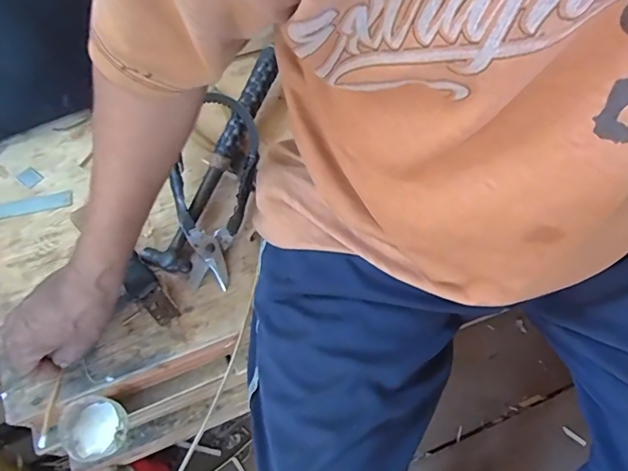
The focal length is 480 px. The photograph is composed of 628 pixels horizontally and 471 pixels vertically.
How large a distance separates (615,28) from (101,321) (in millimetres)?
408

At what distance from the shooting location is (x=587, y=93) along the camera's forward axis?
0.21 meters

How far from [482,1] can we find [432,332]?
0.946ft

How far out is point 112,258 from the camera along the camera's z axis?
0.39 m

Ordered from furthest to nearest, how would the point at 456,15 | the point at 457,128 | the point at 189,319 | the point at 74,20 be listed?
the point at 74,20
the point at 189,319
the point at 457,128
the point at 456,15

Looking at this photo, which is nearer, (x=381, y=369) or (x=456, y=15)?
(x=456, y=15)

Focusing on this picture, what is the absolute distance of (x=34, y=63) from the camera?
1.739 feet

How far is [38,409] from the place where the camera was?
0.44 m

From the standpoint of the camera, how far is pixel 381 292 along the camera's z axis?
368 mm

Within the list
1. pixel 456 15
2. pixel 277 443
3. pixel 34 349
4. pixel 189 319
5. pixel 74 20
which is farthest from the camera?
pixel 74 20

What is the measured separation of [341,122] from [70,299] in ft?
0.85

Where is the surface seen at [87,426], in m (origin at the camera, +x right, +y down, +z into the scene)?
(-0.219, 0.185, 0.468)

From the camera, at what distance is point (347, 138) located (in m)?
0.33

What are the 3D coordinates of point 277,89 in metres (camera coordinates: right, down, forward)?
(-0.047, -0.189, 0.616)

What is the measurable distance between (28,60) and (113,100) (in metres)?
0.28

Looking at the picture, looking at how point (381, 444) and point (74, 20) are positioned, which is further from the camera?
point (74, 20)

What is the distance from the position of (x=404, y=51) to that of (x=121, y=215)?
260mm

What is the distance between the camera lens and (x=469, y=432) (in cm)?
72.0

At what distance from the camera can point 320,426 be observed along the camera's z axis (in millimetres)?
350

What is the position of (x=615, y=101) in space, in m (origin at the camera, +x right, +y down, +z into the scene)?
(0.129, -0.057, 0.200)

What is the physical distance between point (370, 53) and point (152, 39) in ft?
0.44

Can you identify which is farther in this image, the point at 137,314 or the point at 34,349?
the point at 137,314

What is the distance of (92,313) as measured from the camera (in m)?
0.40
